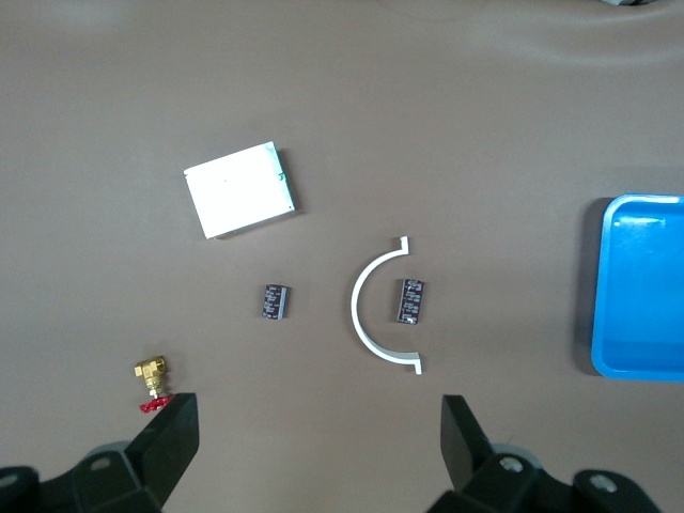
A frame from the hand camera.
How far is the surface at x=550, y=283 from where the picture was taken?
61.0 cm

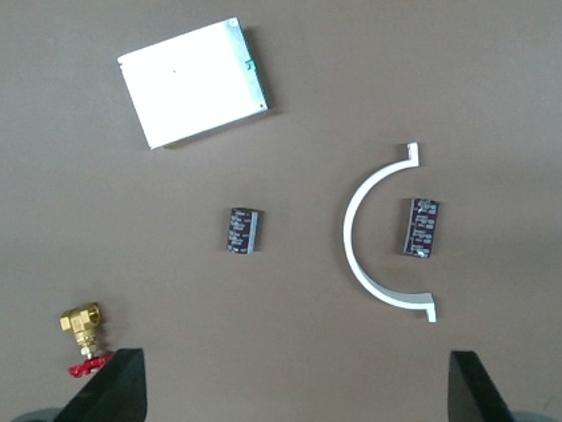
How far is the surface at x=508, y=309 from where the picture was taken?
57.9 cm

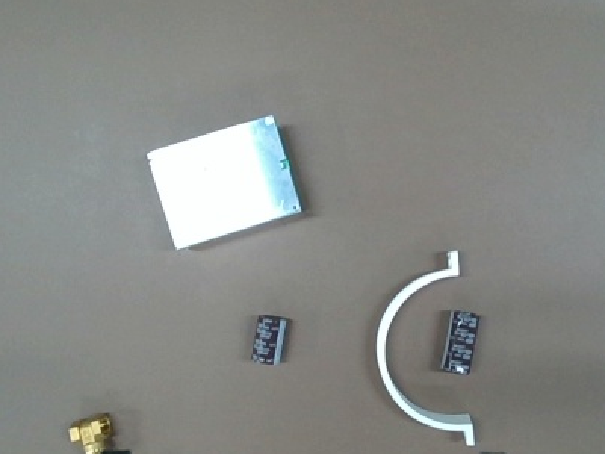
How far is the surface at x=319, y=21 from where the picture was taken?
61.8 cm

